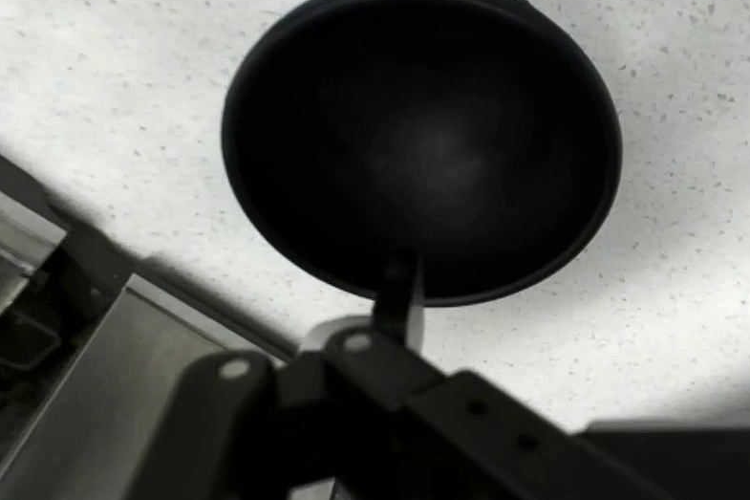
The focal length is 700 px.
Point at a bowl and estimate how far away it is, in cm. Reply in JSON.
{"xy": [435, 152], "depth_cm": 26.5}
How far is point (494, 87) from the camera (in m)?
0.240
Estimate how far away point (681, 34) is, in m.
0.252
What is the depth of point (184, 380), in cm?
10.4
